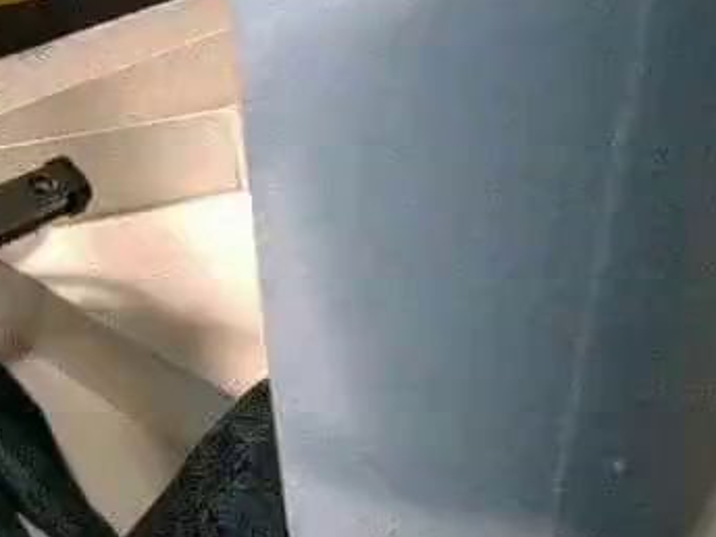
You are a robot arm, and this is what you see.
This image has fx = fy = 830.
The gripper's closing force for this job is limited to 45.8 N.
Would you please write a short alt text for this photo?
Blurry close-up of a blue-grey panel beside a pale, brightly lit area.
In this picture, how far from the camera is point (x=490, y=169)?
Looks like 47 mm.
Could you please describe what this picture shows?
A large, flat blue-grey surface fills most of the view, with a brightly lit pale area, a dark blocky object and some dark, textured material to its left.
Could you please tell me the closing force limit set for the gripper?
45.8 N
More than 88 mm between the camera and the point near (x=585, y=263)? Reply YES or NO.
NO.
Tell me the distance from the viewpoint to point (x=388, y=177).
Roughly 50 mm from the viewpoint.
